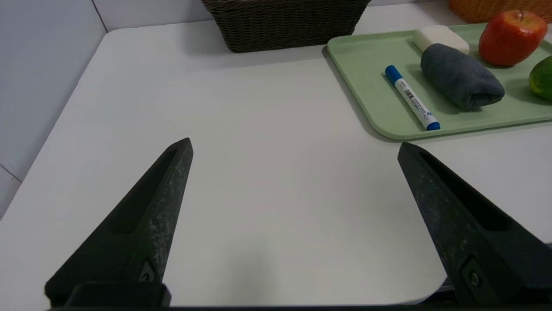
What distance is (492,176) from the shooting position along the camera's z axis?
300 mm

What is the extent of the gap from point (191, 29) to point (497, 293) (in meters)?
0.64

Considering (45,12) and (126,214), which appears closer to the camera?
(126,214)

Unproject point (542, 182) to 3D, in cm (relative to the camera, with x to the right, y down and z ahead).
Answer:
(28.4, 2.7, 29.2)

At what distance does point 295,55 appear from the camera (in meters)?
0.49

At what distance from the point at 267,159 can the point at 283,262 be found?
0.12 meters

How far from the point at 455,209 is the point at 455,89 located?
34.7 cm

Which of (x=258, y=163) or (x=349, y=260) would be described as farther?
(x=258, y=163)

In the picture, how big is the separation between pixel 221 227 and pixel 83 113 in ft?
0.97

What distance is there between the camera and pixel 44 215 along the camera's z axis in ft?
0.94

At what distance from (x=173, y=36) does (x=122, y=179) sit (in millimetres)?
367

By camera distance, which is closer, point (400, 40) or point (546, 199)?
point (546, 199)

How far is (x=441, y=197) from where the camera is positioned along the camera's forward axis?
0.09m

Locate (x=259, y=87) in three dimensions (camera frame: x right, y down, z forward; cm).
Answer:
(-2.5, -10.6, 42.6)

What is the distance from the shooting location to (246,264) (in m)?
0.25

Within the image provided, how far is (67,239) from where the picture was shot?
26.8 cm

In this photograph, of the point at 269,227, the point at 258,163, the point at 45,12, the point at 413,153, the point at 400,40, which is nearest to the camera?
the point at 413,153

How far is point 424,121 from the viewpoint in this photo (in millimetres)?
346

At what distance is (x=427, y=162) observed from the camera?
0.11 metres

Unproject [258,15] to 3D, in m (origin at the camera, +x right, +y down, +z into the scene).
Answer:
(-0.026, -0.225, 0.438)

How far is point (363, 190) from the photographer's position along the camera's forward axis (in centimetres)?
29.3

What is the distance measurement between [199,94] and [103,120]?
0.14 metres

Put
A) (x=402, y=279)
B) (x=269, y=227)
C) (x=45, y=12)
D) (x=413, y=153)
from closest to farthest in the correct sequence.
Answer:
(x=413, y=153) → (x=402, y=279) → (x=269, y=227) → (x=45, y=12)
